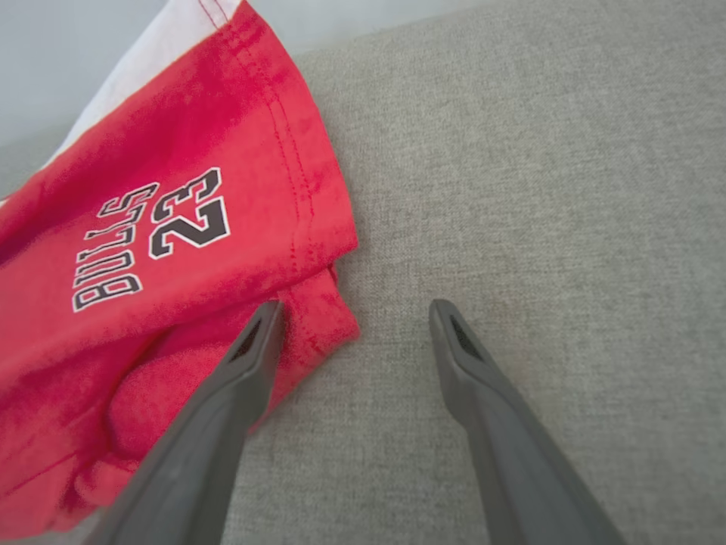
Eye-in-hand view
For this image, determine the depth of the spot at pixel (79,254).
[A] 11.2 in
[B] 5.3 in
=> B
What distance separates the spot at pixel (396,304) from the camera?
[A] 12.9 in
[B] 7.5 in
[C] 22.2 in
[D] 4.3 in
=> D
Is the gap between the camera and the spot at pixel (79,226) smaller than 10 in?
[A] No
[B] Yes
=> B
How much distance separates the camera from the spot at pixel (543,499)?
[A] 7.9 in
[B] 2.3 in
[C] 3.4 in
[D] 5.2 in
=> B
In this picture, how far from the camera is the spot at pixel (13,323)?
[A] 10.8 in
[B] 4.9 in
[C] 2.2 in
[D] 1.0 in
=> B
